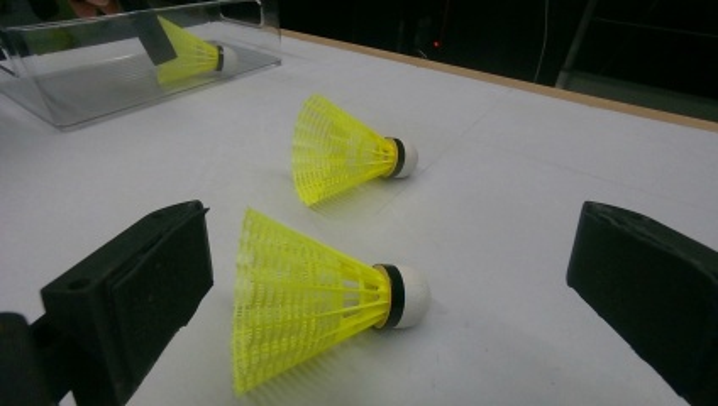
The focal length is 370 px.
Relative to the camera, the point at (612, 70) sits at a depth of 1.39 m.
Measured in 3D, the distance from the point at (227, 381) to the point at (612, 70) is 1.71 m.
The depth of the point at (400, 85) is 0.41 m.
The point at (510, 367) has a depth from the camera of 0.15 m.
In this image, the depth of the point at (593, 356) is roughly 0.15 m.
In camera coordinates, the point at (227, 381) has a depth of 0.14 m.
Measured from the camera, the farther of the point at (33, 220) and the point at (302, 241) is the point at (33, 220).
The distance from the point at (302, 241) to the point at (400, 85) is 0.32 m.
